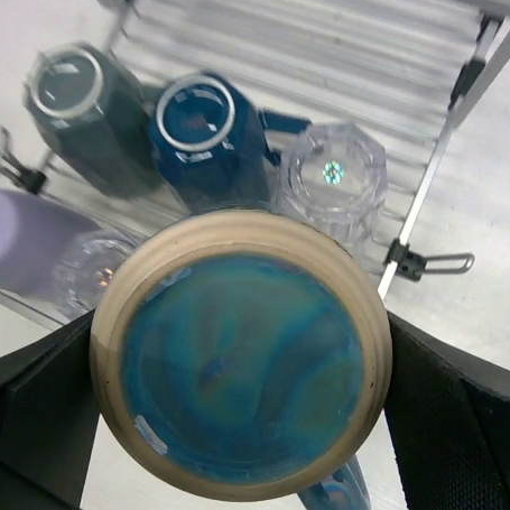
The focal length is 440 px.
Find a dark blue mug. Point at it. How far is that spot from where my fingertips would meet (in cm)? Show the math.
Where the fingertips would meet: at (239, 308), depth ≈ 14.9 cm
Dark blue mug: at (207, 139), depth ≈ 25.4 cm
Forward = object depth - fingertip depth = 25.4 - 14.9 = 10.5 cm
Right of the fingertips ≈ -1.9 cm
Down from the fingertips ≈ -8.5 cm
Total distance = √(forward² + right² + down²) = √(10.5² + (-1.9)² + (-8.5)²) = 13.6 cm
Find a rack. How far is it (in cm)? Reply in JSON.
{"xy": [397, 57], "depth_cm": 41.9}
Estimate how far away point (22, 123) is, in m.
0.459
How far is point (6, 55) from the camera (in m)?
0.479
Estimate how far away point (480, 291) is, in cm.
36.8
